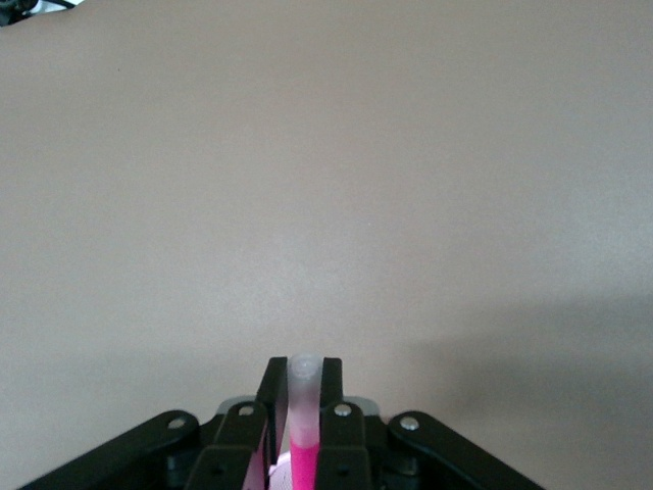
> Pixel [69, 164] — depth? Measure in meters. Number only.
0.412
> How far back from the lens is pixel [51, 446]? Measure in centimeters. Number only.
37.1
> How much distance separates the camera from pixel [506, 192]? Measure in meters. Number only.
0.311
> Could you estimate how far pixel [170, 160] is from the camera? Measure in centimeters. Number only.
38.5
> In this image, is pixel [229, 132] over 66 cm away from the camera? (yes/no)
no
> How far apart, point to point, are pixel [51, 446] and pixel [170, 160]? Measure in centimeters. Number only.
29.4
